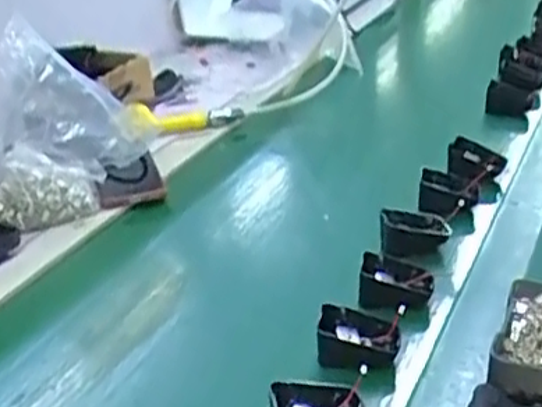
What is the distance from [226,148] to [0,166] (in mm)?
373

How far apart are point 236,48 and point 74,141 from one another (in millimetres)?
668

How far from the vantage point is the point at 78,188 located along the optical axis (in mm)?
911

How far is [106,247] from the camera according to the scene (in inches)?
35.21

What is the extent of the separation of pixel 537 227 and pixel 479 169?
0.10m

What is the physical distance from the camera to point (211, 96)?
1278 mm

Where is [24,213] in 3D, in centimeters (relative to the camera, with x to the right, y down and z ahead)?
(-26.7, 1.2, 88.8)

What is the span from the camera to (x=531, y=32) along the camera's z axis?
4.618 feet

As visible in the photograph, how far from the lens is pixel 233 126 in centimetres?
117.4

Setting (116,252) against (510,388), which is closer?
(510,388)

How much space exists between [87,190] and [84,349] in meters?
0.25

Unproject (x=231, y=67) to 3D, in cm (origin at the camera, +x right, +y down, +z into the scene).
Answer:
(-6.9, -24.1, 143.8)

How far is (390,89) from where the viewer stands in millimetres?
1801

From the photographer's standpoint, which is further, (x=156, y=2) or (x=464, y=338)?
(x=156, y=2)

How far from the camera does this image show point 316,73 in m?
1.39

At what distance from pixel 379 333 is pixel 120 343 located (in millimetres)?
235

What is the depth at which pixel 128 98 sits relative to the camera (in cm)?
115.3

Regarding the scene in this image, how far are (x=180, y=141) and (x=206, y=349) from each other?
1.624ft

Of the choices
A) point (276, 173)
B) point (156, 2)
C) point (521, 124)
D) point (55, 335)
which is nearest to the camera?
point (55, 335)

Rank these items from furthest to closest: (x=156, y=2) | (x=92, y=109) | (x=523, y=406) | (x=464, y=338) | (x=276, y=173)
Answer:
1. (x=156, y=2)
2. (x=276, y=173)
3. (x=92, y=109)
4. (x=464, y=338)
5. (x=523, y=406)

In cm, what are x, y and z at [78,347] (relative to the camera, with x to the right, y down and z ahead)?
(-17.2, 12.9, 72.6)

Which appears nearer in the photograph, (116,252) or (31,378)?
(31,378)

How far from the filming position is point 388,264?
0.72m
